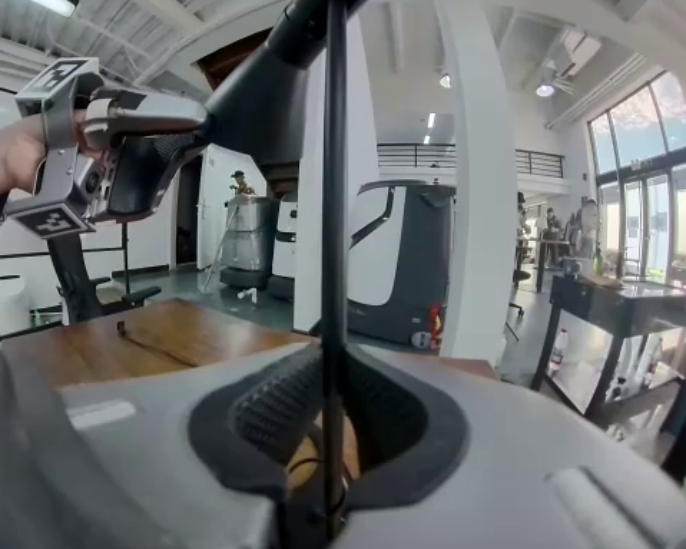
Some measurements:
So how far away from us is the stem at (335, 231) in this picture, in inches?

That's 3.8 in.

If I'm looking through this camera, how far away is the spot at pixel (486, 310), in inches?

Depth: 32.1 in.

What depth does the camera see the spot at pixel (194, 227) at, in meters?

The depth is 3.344 m.

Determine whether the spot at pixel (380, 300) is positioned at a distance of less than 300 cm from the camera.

Yep

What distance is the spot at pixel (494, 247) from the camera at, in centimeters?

Close to 75.9 cm.

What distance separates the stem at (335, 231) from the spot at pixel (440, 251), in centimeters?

Best guess: 128.9 cm.

